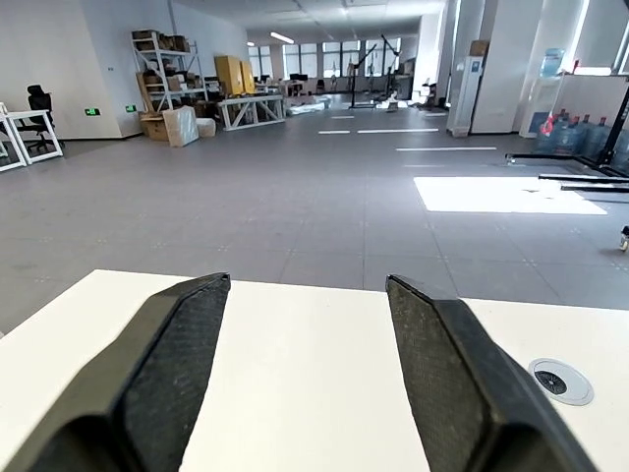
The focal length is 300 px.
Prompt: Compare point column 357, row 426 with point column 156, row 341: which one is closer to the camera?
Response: point column 156, row 341

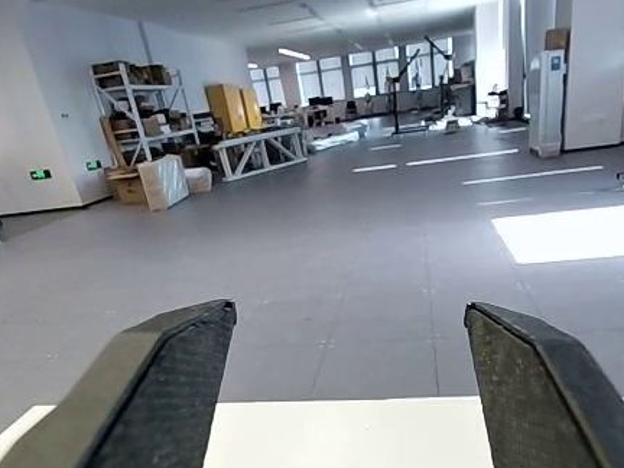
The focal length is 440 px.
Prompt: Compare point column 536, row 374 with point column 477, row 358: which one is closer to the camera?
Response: point column 536, row 374

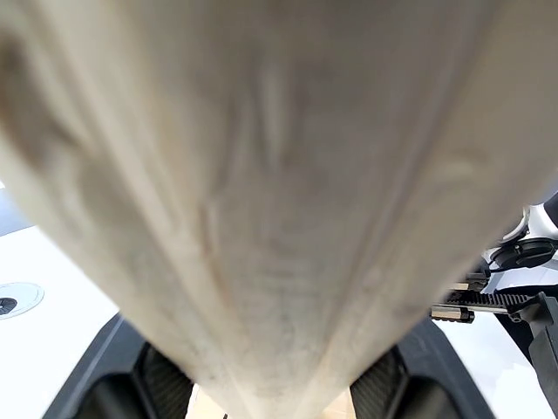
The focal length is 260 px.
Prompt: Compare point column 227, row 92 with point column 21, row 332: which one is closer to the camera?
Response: point column 227, row 92

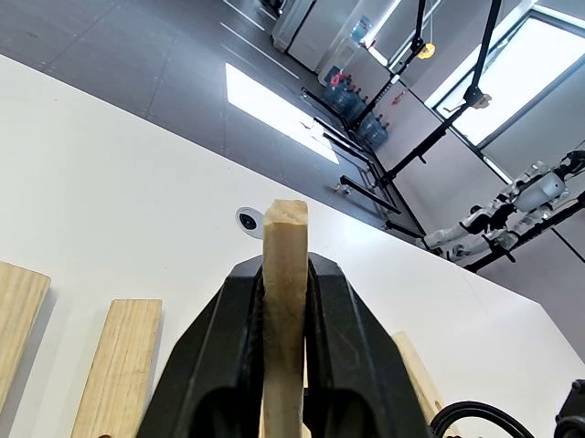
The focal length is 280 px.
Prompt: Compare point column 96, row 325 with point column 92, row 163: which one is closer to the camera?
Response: point column 96, row 325

